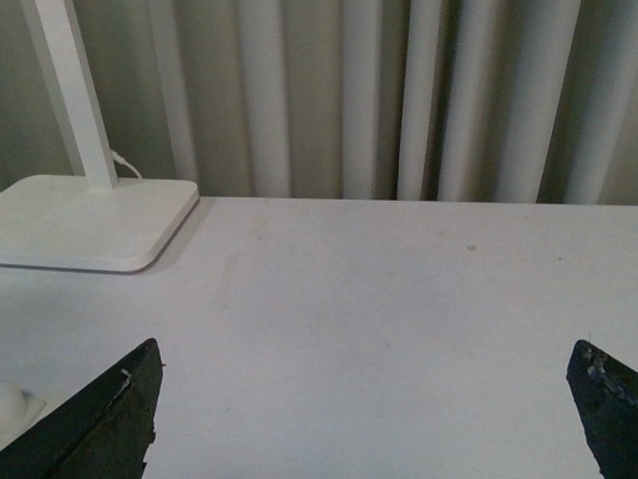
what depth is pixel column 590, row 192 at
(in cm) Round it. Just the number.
51
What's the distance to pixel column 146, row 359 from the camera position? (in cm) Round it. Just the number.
9
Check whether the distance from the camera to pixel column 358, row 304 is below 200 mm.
nope
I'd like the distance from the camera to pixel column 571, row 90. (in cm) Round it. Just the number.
50
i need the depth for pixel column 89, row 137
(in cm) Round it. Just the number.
48
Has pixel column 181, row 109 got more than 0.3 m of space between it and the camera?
yep
